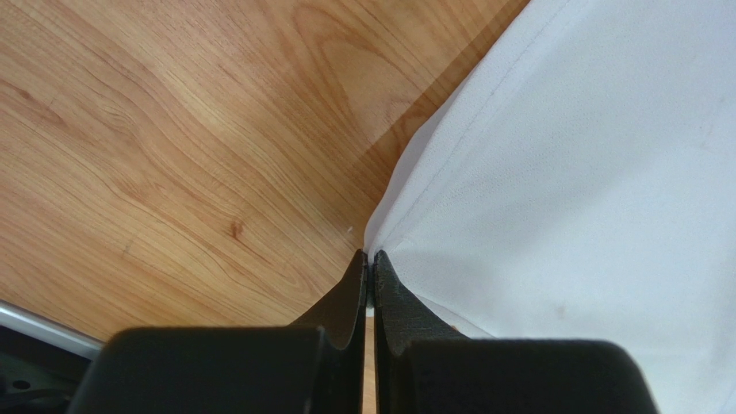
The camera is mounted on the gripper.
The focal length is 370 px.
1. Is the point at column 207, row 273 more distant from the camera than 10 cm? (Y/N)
Y
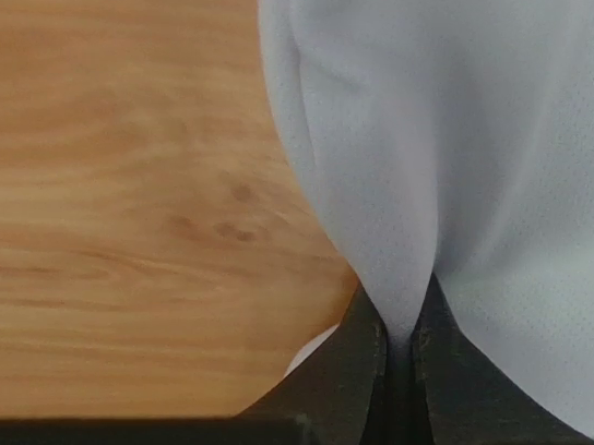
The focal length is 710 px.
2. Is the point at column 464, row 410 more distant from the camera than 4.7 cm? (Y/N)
Y
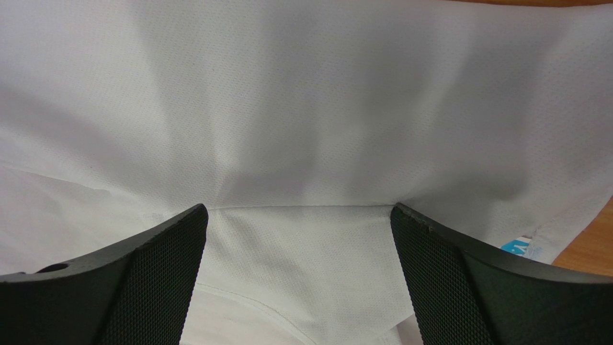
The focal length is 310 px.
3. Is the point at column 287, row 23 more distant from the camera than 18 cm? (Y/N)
N
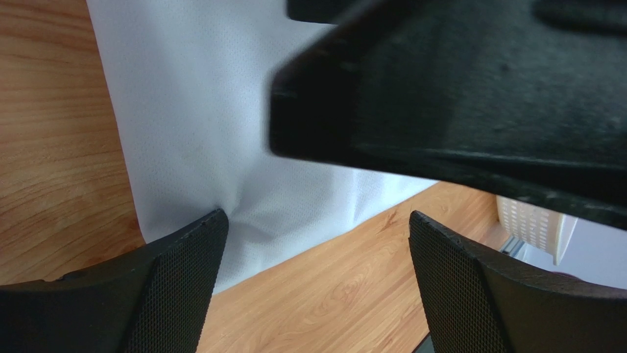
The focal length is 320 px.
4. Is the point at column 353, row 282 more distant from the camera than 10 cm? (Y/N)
Y
